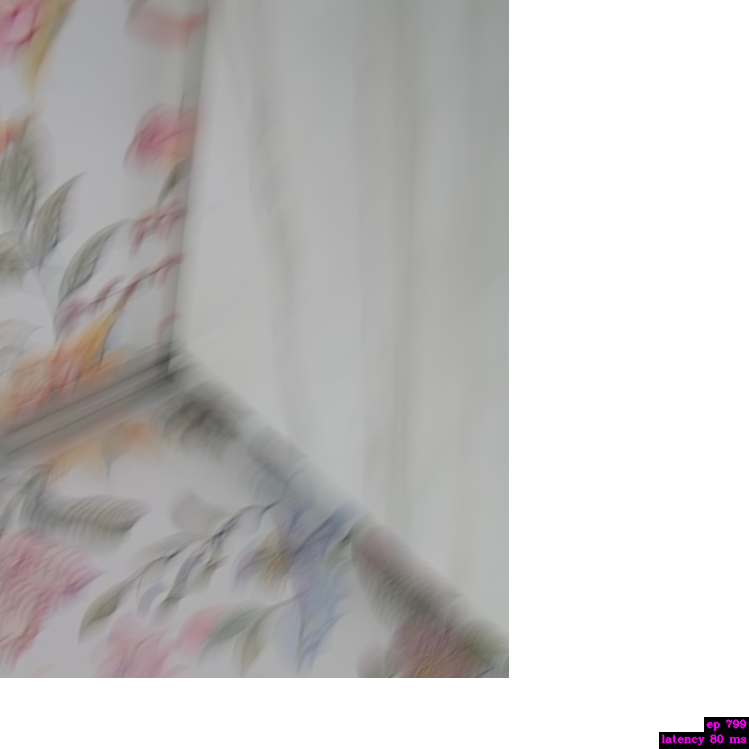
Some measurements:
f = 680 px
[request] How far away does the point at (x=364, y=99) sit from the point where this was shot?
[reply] 51.2 centimeters
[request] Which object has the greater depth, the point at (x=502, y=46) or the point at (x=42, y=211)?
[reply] the point at (x=42, y=211)
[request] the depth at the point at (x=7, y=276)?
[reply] 66.2 centimeters
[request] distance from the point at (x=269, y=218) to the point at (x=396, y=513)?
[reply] 29.5 centimeters
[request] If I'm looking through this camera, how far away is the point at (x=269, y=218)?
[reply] 62.9 centimeters
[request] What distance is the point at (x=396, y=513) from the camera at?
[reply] 65.8 centimeters
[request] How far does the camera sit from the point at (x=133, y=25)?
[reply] 59.4 centimeters
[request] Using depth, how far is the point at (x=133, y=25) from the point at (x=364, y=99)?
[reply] 18.1 centimeters
